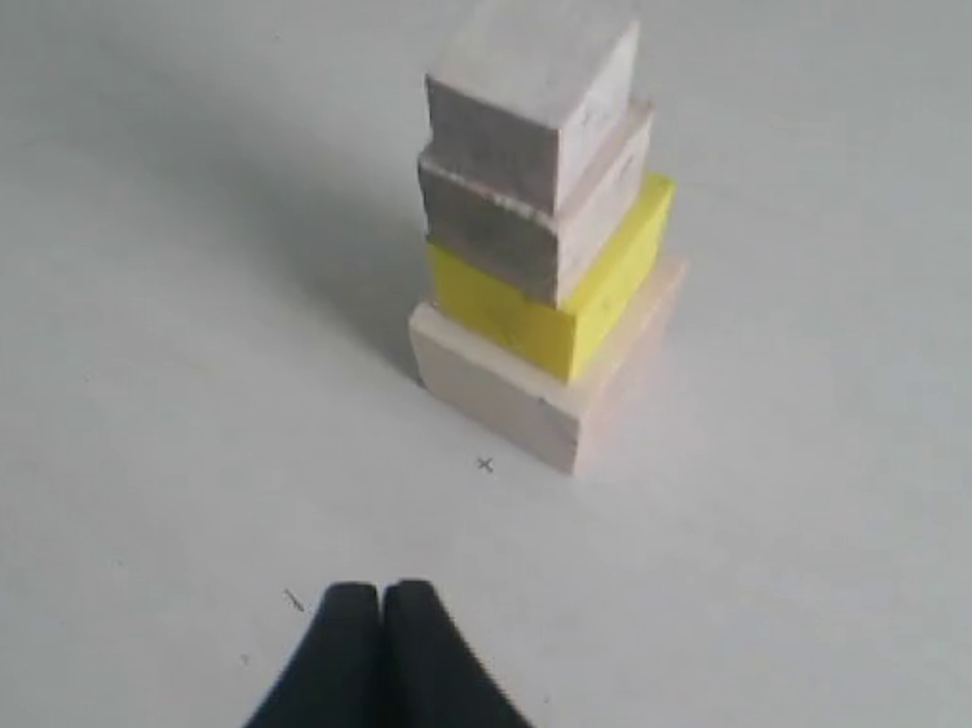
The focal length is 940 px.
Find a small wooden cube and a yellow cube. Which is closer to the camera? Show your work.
Small wooden cube: at (531, 83), depth ≈ 22.9 cm
Yellow cube: at (560, 337), depth ≈ 32.1 cm
Depths: 22.9 < 32.1
Closer: small wooden cube
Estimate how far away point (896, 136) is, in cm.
45.3
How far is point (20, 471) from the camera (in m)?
0.473
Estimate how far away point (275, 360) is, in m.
0.471
